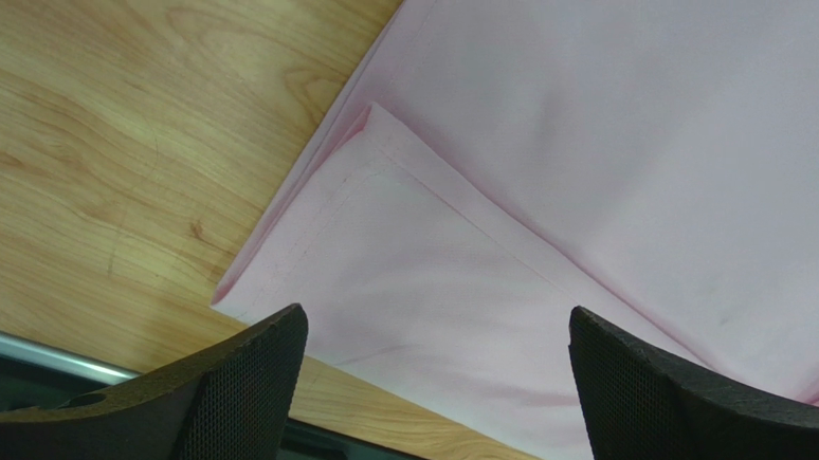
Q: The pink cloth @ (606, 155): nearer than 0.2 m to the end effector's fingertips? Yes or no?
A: Yes.
